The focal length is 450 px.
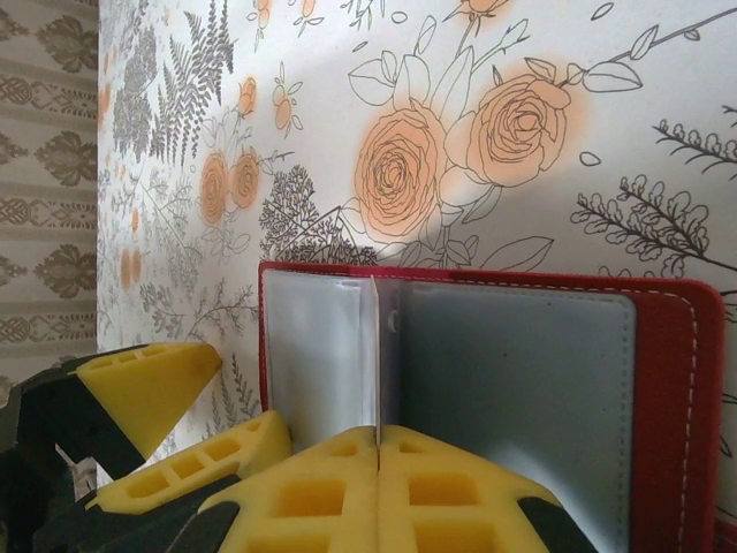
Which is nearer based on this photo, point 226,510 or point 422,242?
point 226,510

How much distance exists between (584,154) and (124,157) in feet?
1.401

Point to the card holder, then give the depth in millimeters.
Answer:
(678,381), 76 millimeters

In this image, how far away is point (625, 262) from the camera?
8.8cm

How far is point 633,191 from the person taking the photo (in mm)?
87

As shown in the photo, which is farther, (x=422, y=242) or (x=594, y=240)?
(x=422, y=242)

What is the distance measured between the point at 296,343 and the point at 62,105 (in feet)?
1.937

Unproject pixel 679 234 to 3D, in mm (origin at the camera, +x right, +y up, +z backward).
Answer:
(56, 8, -81)

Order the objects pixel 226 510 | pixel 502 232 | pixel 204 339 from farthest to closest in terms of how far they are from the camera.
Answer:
pixel 204 339 > pixel 502 232 > pixel 226 510

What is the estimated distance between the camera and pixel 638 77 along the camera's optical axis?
8.6cm

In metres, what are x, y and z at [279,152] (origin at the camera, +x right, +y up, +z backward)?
(-0.040, 0.053, -0.193)

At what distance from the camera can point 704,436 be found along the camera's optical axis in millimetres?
75

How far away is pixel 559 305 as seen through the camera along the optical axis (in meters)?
0.091

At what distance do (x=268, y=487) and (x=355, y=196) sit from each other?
104 mm

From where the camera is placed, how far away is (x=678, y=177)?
0.266 ft

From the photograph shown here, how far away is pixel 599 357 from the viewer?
85 millimetres

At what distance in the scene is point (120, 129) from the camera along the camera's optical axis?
0.428 metres

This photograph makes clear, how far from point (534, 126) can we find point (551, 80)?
10mm
